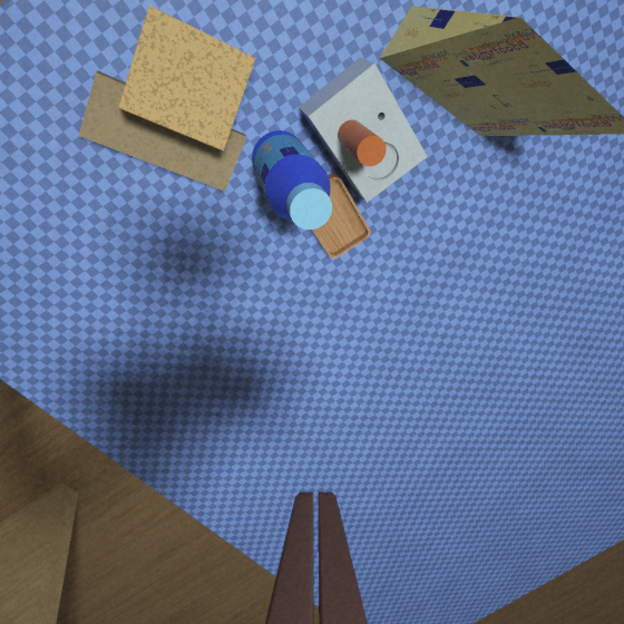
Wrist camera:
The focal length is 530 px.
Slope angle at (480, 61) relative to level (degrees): 74
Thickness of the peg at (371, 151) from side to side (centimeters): 2.3
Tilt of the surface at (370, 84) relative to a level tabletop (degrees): 0
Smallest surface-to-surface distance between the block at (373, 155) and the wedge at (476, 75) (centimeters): 1.3
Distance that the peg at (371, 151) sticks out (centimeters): 5.4
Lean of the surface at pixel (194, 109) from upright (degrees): 78
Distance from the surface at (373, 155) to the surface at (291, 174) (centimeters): 6.5
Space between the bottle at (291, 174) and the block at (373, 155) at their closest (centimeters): 1.5
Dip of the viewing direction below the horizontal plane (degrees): 56
